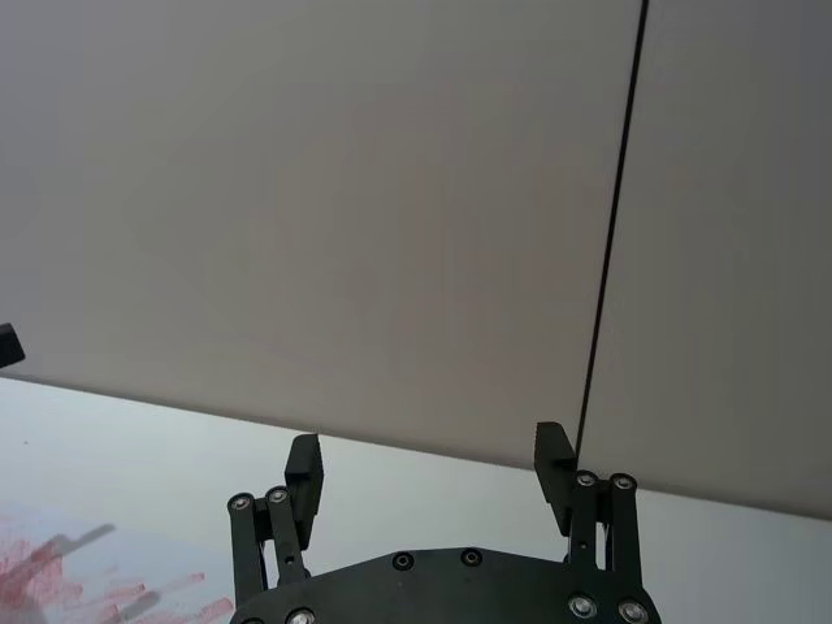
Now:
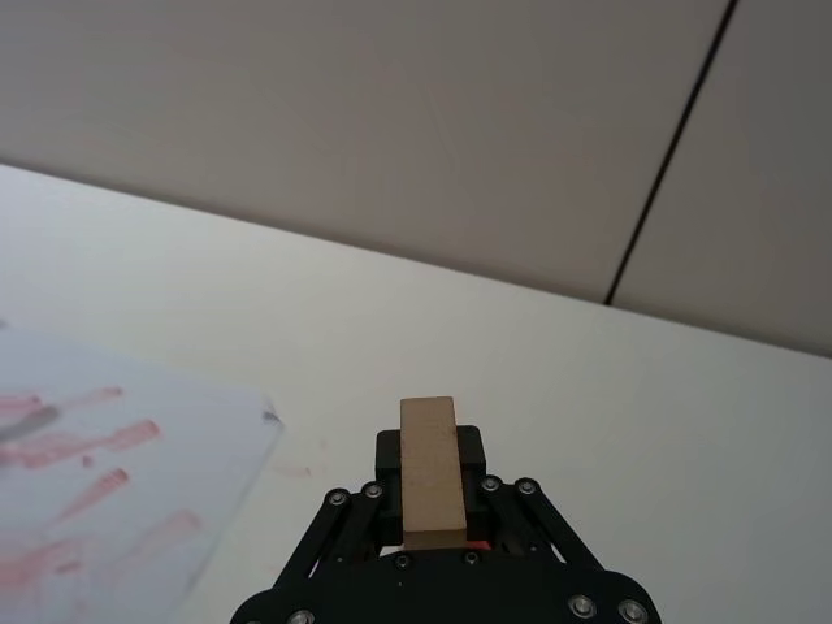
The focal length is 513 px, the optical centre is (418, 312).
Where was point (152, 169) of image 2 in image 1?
[214, 390]
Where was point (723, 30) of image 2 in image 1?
[606, 278]
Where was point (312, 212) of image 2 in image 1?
[338, 414]
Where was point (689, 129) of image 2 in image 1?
[602, 338]
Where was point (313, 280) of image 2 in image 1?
[342, 471]
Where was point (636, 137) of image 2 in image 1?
[567, 345]
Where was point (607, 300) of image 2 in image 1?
hidden
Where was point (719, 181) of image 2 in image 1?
[633, 370]
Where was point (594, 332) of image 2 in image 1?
hidden
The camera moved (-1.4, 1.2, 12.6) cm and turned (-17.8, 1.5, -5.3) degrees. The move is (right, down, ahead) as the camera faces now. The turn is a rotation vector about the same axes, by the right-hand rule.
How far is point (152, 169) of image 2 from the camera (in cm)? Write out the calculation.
Match in image 1: (214, 390)
Lens distortion: small
Corrected for the turn = (214, 390) rotated by (17.8, -1.5, 5.3) degrees = (198, 209)
Parallax in x = 198 - 152 = 46 px
Pixels from centre = 198 - 418 = -220 px
Depth = (focal length * move right - pixels from centre * move ahead) / parallax = (513 * (-1.4) - (-220) * 12.6) / 46 = (-718.2 - (-2772)) / 46 = 2053.8 / 46 = 44.6 cm
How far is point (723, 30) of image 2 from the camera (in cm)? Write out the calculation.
Match in image 1: (606, 278)
Lens distortion: small
Corrected for the turn = (606, 278) rotated by (17.8, -1.5, 5.3) degrees = (613, 129)
Parallax in x = 613 - 723 = -110 px
Pixels from centre = 613 - 418 = 195 px
Depth = (focal length * move right - pixels from centre * move ahead) / parallax = (513 * (-1.4) - 195 * 12.6) / (-110) = (-718.2 - 2457) / (-110) = -3175.2 / (-110) = 28.9 cm
